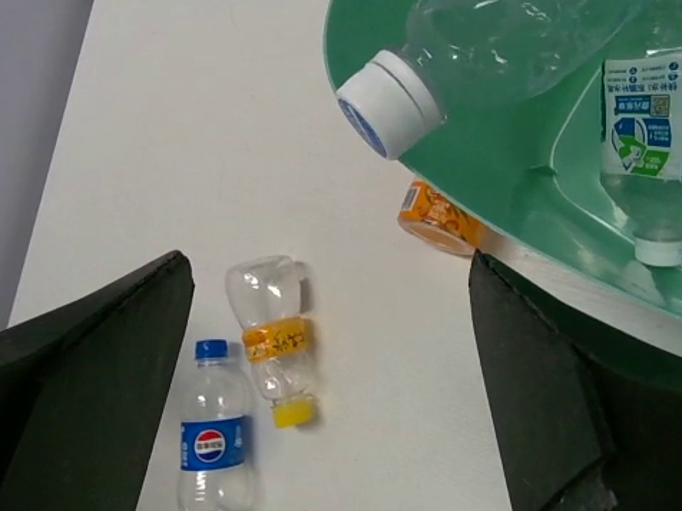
Which way does the blue label located at 212,443 have to go in the picture to reach the bottle located at 262,285? Up or down?
Answer:
Up
Assume the blue label located at 212,443 stays where it is. Does the gripper need to move right to align with it? (Y/N)
Answer:
N
Which way in the frame, right or left, does the bottle located at 262,285 need to be nudged to align with the gripper?
Answer:
Right
If the gripper travels 40 cm the way it's pointing, do its fingertips pass the point level with the bottle located at 262,285? (Y/N)
Answer:
Y
